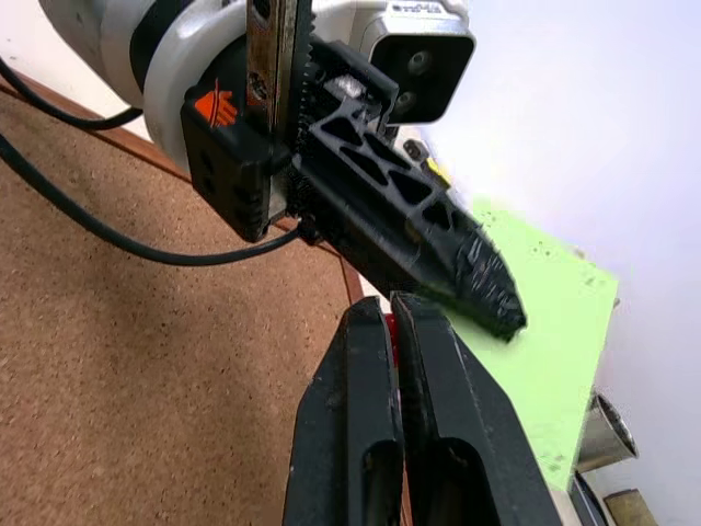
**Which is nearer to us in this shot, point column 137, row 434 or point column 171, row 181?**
point column 137, row 434

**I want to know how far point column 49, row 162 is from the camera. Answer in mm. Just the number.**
203

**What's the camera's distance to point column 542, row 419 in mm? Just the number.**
109

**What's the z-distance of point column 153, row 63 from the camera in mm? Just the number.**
115

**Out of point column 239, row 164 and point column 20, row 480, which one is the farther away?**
point column 20, row 480

